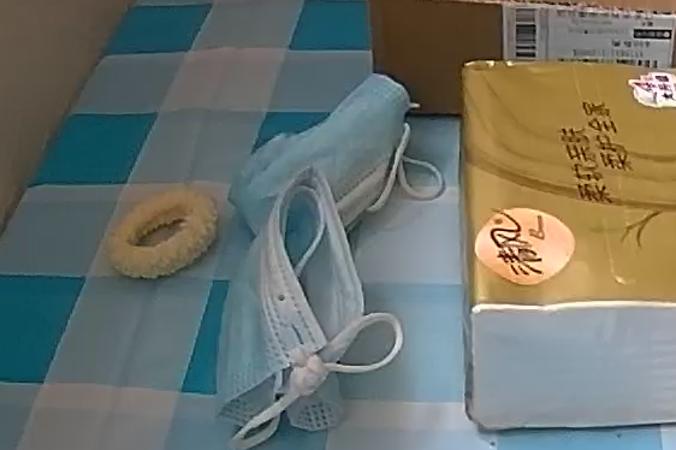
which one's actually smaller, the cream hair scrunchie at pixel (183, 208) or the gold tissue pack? The cream hair scrunchie.
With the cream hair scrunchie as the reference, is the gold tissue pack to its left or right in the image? Right.
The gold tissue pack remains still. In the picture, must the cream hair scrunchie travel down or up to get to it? Down.
